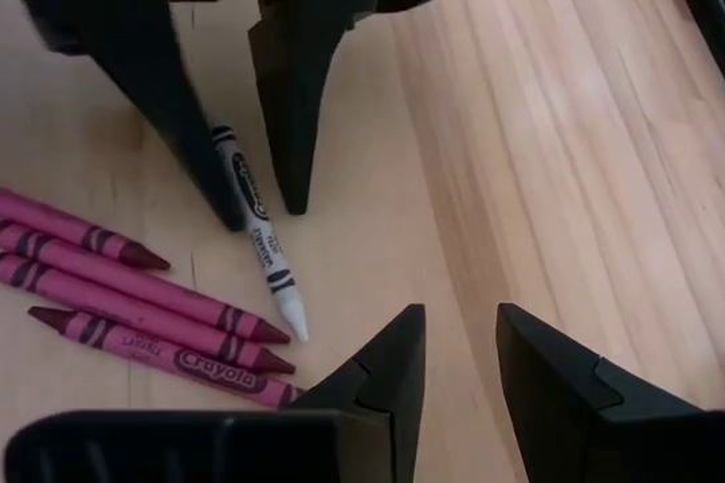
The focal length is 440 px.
If you crop this photo a little at a time from the bottom edge, which of the maroon crayon at (82, 328) or the magenta crayon at (34, 246) gets cut off first? Answer in JSON. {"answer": "the maroon crayon"}
If the magenta crayon at (34, 246) were slid straight up to the top edge of the photo, would it still be in the right half? Answer in JSON. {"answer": "no"}
Which image half, left or right, should the arm drop a lid in so it shares a side with the magenta crayon at (34, 246)? Answer in JSON. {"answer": "left"}
